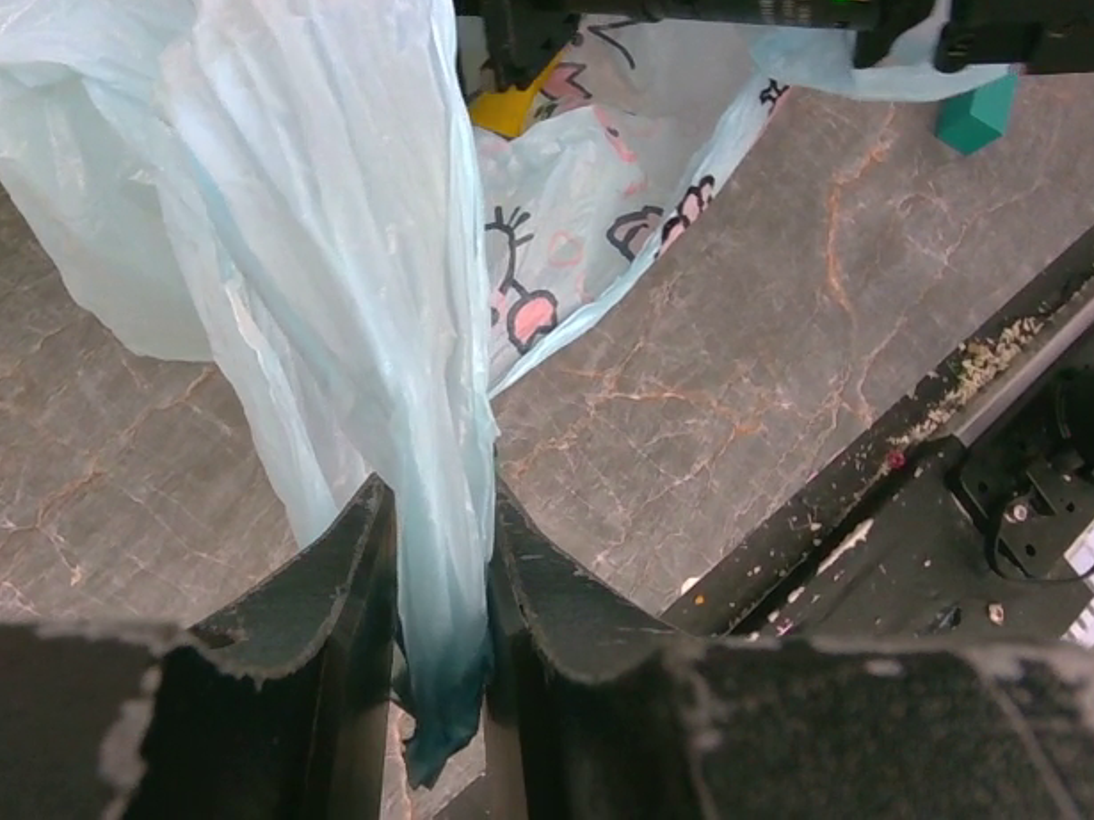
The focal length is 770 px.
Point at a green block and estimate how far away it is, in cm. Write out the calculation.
Location: (975, 112)
Edges: (938, 135), (1011, 104)
Apparent span = sqrt((1011 - 938)^2 + (135 - 104)^2) = 79 px
True span ≈ 4.4 cm
Depth = focal length * true span / apparent span = 770 * 4.4 / 79 = 42.9 cm
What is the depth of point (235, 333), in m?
0.154
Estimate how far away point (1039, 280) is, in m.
0.463
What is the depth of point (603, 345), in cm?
37.9
